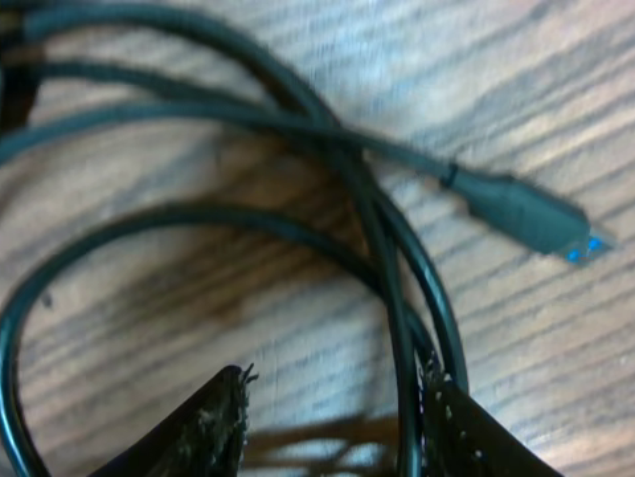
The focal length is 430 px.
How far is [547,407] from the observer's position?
0.398 feet

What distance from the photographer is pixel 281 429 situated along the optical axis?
0.400 ft

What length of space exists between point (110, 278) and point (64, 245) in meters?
0.01

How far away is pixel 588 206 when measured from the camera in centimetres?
11.0

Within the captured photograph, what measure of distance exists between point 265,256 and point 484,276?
0.06 m

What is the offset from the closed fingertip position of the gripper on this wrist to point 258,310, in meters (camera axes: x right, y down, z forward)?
(-0.020, -0.015, 0.020)

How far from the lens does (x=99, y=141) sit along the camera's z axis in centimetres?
10.6

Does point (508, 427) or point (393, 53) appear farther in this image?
point (508, 427)

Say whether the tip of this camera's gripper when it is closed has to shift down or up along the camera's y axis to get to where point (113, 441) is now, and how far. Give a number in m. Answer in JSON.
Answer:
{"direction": "down", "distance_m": 0.023}

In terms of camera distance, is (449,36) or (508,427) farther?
(508,427)

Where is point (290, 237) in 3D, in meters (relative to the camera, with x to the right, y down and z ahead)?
(-0.007, 0.000, 0.110)

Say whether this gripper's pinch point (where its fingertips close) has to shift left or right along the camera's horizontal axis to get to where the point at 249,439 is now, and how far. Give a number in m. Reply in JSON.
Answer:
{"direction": "left", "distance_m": 0.024}

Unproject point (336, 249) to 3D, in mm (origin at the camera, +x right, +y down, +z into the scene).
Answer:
(5, 3, 110)

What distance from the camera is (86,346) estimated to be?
0.382 feet

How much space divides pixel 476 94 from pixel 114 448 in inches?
5.35

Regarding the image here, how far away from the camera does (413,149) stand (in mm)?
105

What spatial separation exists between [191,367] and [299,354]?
0.03 meters

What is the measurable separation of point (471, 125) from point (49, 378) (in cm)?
12.9

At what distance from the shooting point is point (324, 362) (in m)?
0.12

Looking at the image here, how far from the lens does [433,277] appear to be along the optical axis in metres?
0.11

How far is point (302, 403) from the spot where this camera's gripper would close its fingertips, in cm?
2.9

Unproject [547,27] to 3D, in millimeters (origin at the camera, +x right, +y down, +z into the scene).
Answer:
(56, -51, 101)

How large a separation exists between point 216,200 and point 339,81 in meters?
0.04

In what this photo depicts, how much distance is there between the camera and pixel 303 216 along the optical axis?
4.32 inches
